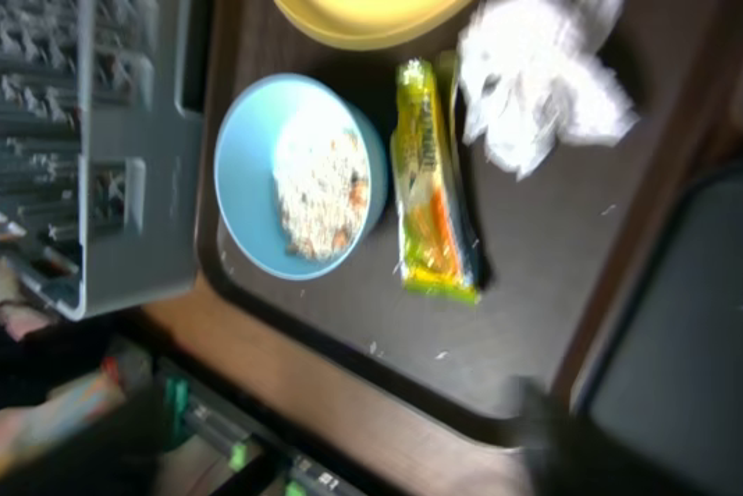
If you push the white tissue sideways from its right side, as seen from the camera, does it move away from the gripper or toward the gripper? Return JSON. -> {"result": "toward the gripper"}
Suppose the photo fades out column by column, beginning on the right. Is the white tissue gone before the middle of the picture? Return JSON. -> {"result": "yes"}
